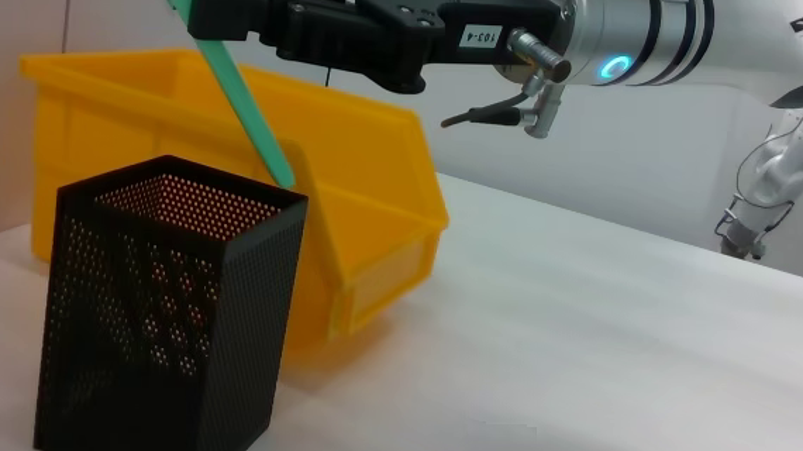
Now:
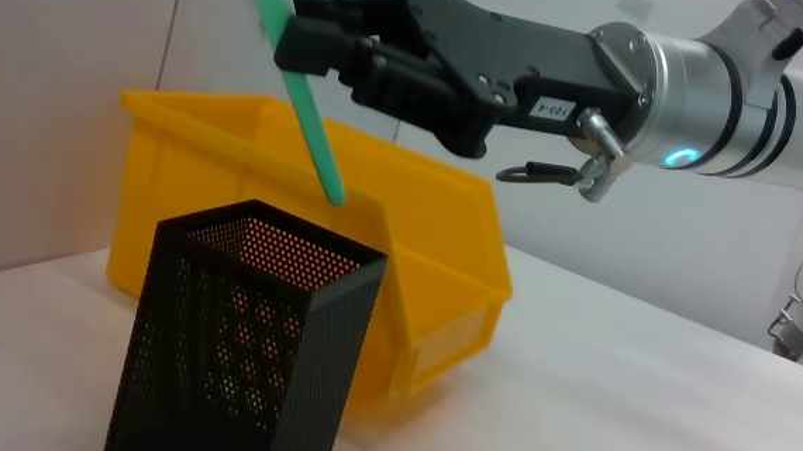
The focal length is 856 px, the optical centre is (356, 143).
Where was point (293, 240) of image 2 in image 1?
[211, 192]
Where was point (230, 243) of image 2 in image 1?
[145, 202]
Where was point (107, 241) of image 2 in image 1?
[28, 216]
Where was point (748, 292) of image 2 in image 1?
[683, 194]
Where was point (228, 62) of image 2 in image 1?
[137, 17]
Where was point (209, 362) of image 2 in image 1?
[129, 327]
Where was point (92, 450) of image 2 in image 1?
[23, 429]
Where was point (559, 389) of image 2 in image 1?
[504, 309]
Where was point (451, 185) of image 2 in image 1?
[377, 120]
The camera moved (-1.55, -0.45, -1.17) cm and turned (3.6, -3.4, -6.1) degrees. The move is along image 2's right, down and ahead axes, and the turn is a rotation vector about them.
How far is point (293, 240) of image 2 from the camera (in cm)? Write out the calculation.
In image 1: (211, 192)
Lens distortion: small
With the camera's turn undone = (211, 192) rotated by (-3.6, 3.4, 6.1) degrees = (255, 233)
Disparity in x = 255 - 293 = -38 px
Pixels from centre = 255 - 356 = -101 px
Depth = (focal length * move right - pixels from centre * move ahead) / disparity = (856 * (-1.55) - (-101) * (-1.17)) / (-38) = (-1326.8 - 118.17) / (-38) = -1444.97 / (-38) = 38.0 cm
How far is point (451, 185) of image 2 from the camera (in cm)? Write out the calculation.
In image 1: (377, 120)
Lens distortion: small
With the camera's turn undone = (377, 120) rotated by (-3.6, 3.4, 6.1) degrees = (427, 179)
Disparity in x = 427 - 451 = -24 px
Pixels from centre = 427 - 356 = 71 px
Depth = (focal length * move right - pixels from centre * move ahead) / disparity = (856 * (-1.55) - 71 * (-1.17)) / (-24) = (-1326.8 - (-83.07)) / (-24) = -1243.73 / (-24) = 51.8 cm
